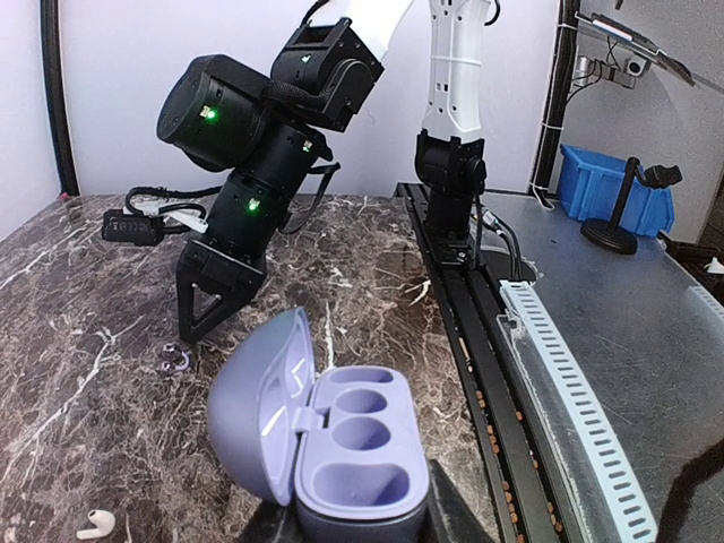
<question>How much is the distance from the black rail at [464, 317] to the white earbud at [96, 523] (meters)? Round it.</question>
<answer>0.37 m</answer>
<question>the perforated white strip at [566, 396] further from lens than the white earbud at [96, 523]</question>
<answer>yes</answer>
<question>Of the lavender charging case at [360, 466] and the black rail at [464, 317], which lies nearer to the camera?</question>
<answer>the lavender charging case</answer>
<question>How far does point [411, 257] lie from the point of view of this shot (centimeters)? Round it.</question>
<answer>49 cm</answer>
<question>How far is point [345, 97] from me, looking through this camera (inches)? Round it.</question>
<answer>10 in</answer>
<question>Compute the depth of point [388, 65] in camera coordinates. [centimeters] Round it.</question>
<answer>62 cm</answer>
